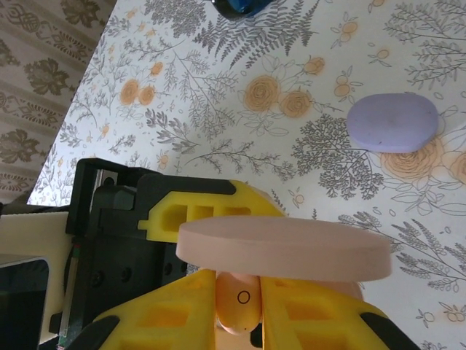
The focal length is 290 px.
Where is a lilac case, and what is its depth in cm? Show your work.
Position in the image: (393, 122)
Endpoints: (393, 93), (393, 152)
Apparent size = 152 − 93 = 59 px
True size ≈ 4.2 cm
Distance from the camera = focal length × true size ÷ apparent size = 290 × 4.2 ÷ 59 = 20.6 cm
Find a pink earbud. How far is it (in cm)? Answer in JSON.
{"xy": [237, 306], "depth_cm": 8.7}
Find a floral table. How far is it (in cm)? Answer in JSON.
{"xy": [218, 87], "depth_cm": 32.3}
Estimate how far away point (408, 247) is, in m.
0.201
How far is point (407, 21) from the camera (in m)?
0.233
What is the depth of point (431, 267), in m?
0.192
